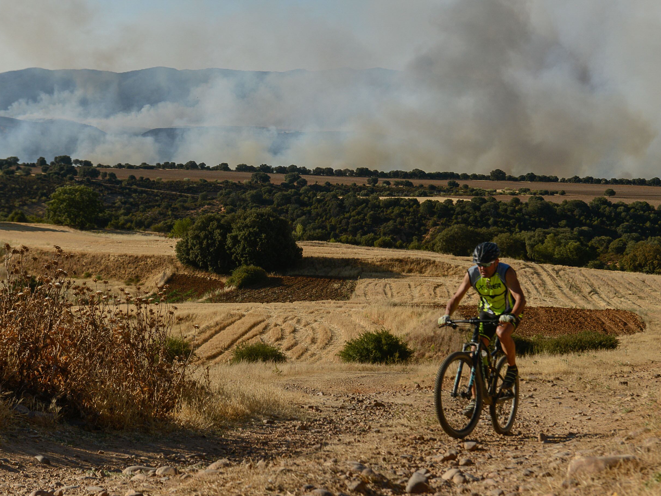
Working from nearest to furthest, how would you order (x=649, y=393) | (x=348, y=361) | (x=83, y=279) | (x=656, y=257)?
1. (x=649, y=393)
2. (x=348, y=361)
3. (x=83, y=279)
4. (x=656, y=257)

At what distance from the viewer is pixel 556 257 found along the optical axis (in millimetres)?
57707

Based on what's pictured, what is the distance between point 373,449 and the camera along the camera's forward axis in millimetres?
5626

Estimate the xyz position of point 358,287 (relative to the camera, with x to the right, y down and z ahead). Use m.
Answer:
(2.04, 2.87, 39.71)

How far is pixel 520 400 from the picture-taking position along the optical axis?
348 inches

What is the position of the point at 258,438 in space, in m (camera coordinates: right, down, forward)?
(-0.84, 2.23, 6.48)

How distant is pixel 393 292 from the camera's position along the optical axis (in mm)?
38014

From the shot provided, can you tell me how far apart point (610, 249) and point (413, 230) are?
2393cm

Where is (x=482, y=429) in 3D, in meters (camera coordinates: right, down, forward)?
(1.83, 2.18, 6.58)

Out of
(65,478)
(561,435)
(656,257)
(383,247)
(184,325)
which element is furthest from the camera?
(383,247)

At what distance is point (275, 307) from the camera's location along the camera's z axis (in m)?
31.9

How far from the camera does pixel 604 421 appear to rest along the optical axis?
6602 millimetres

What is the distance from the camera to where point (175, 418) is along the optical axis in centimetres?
677

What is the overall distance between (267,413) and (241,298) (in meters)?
30.8

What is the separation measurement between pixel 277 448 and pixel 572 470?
3.11m

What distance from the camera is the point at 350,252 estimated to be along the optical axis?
49.2m

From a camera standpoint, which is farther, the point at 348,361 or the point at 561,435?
the point at 348,361

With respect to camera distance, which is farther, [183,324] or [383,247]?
[383,247]

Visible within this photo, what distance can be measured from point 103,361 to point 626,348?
52.4ft

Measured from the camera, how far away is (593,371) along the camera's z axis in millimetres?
11692

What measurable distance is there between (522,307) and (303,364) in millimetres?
11463

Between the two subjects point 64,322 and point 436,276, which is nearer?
point 64,322

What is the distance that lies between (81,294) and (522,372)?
30.1 ft
